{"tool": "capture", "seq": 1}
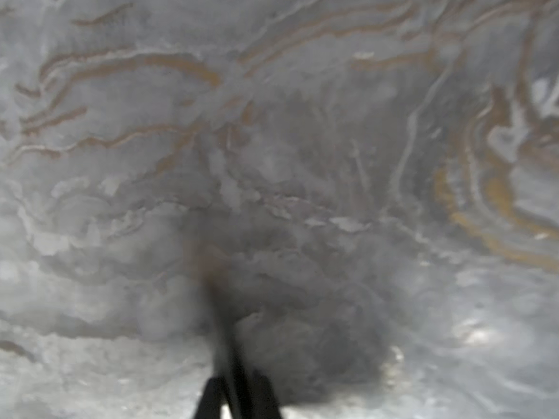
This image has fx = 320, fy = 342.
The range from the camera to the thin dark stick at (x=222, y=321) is 0.080 meters.
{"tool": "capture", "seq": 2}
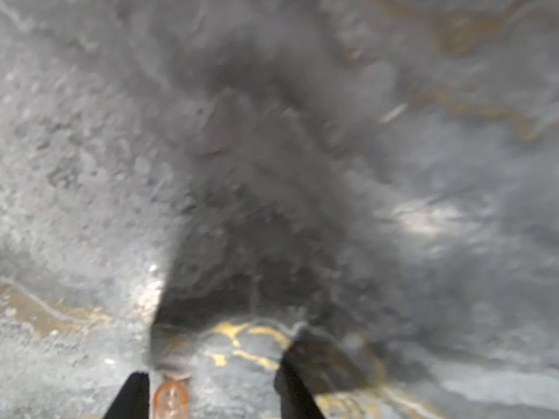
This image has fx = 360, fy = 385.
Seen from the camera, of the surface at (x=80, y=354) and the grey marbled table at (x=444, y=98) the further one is the surface at (x=80, y=354).
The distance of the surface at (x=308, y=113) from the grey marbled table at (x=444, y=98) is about 0.024 meters.
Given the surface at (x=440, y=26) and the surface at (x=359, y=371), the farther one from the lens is the surface at (x=359, y=371).
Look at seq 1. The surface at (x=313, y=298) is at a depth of 0.079 meters.
